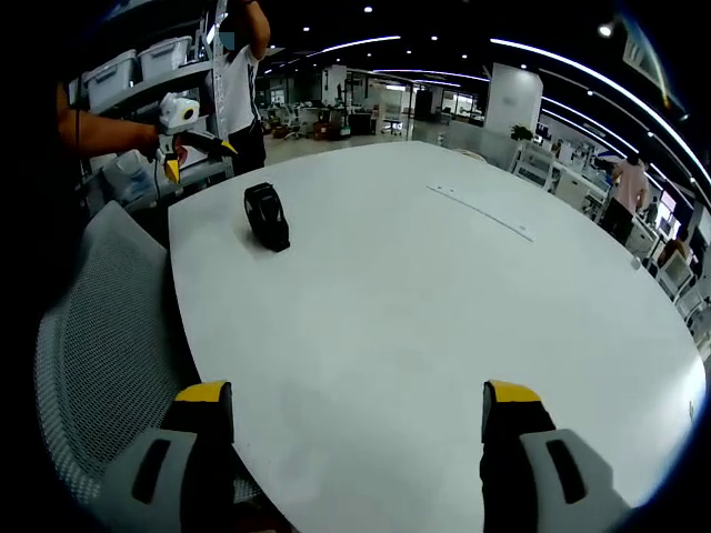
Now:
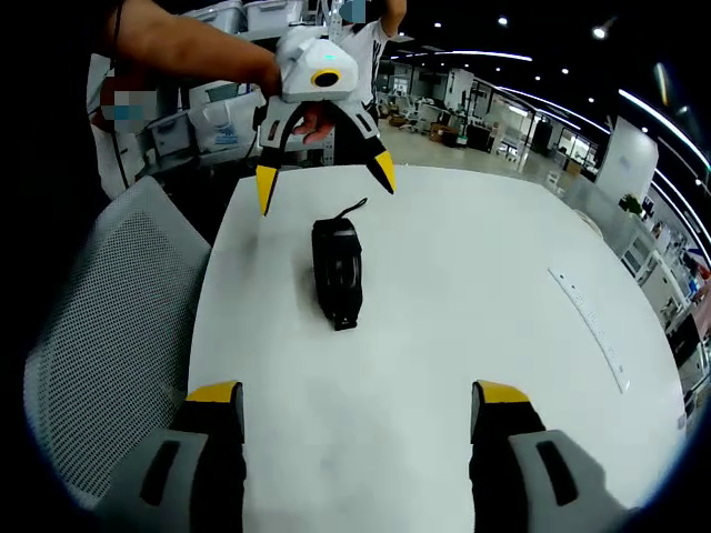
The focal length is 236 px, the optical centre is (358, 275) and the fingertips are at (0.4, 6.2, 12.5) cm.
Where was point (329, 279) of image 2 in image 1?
[263, 214]
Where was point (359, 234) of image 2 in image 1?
[276, 189]
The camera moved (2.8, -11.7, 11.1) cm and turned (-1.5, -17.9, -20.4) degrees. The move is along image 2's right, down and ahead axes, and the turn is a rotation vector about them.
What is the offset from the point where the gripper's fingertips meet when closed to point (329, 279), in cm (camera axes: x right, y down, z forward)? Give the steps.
Same point in image 1: (263, 214)
Lens distortion: too large to triangulate
Estimated depth: about 21.8 cm
Right of the camera = (x - centre x) * depth / focal length = (329 - 358) * 21.8 / 236 = -2.7 cm
Down from the camera = (y - centre y) * depth / focal length = (279 - 275) * 21.8 / 236 = 0.4 cm
Offset = (right, down, depth) - fingertips = (-2.7, 0.4, 21.8) - (0.4, 6.2, 12.5) = (-3.1, -5.8, 9.3) cm
If I closed now, would that point be between the fingertips? no
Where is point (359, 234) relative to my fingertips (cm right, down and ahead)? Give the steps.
Same point in image 1: (276, 189)
Lens distortion: too large to triangulate
Estimated depth: about 35.7 cm
Right of the camera = (x - centre x) * depth / focal length = (359 - 358) * 35.7 / 236 = 0.2 cm
Down from the camera = (y - centre y) * depth / focal length = (234 - 275) * 35.7 / 236 = -6.2 cm
Offset = (right, down, depth) - fingertips = (0.2, -6.2, 35.7) - (0.4, 6.2, 12.5) = (-0.2, -12.4, 23.2) cm
If I closed now, would that point be between the fingertips? no
